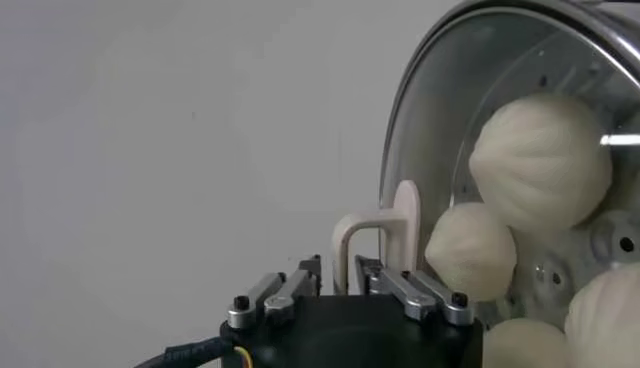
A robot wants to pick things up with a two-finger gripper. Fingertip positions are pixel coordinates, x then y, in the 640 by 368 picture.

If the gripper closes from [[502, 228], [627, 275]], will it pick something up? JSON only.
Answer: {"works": false, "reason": "slips"}

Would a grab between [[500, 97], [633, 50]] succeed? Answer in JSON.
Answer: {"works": false, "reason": "slips"}

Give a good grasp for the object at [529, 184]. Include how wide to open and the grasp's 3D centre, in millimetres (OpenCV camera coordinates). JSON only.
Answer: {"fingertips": [[524, 88], [544, 245]], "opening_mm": 89, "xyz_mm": [120, -14, 184]}

